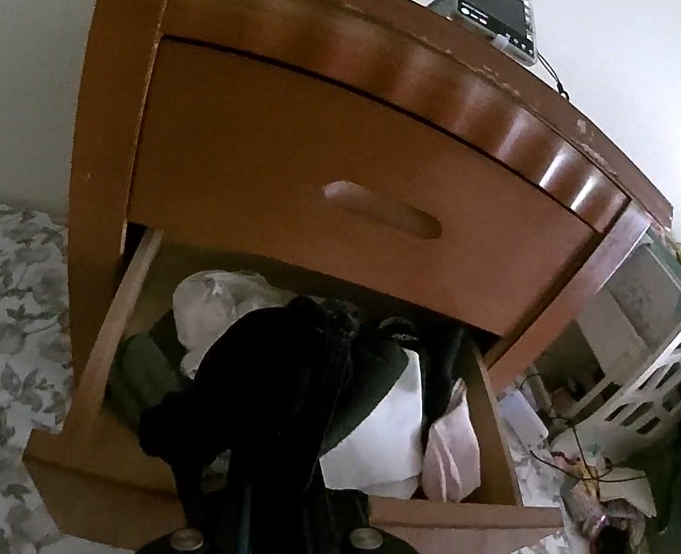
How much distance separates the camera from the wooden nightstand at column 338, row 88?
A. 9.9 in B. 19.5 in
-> A
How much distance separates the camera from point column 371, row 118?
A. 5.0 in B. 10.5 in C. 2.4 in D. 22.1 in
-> B
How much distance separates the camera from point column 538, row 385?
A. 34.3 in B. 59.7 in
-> A
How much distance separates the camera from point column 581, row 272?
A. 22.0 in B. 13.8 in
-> B
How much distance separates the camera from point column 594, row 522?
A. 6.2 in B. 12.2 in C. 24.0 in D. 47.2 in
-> C
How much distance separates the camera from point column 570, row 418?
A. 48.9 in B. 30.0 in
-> B
